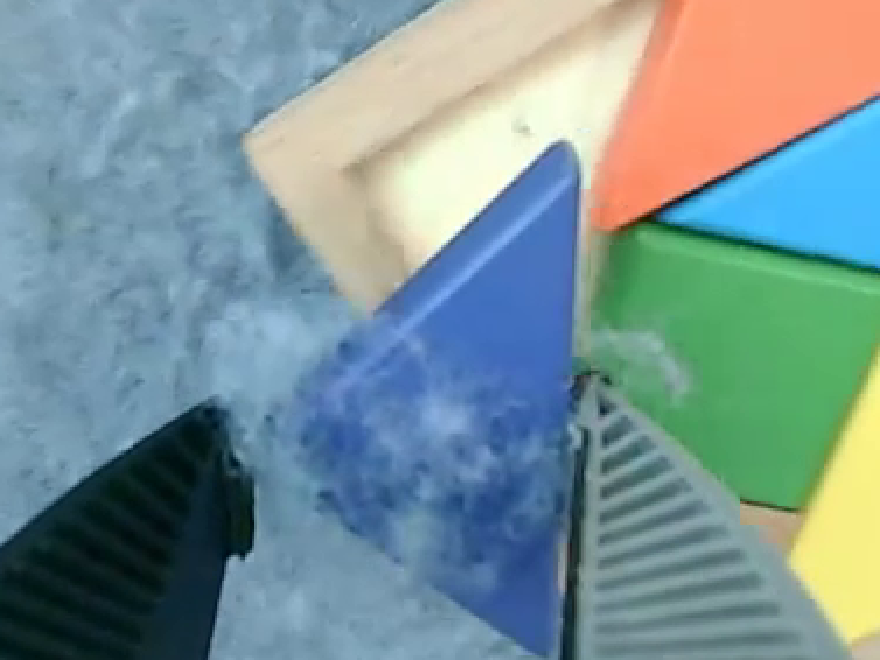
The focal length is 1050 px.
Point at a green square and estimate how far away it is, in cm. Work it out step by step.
Position in the image: (741, 343)
Edge pixels: (592, 330), (854, 398)
Size in pixels = sqrt((854 - 592)^2 + (398 - 330)^2) = 271 px
True size ≈ 3.5 cm
Depth = focal length * true size / size in pixels = 1050 * 3.5 / 271 = 13.6 cm
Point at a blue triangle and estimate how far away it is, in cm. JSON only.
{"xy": [867, 192], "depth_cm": 12.5}
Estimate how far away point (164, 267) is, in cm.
14.3
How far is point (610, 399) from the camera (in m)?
0.120
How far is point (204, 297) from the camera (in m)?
0.144
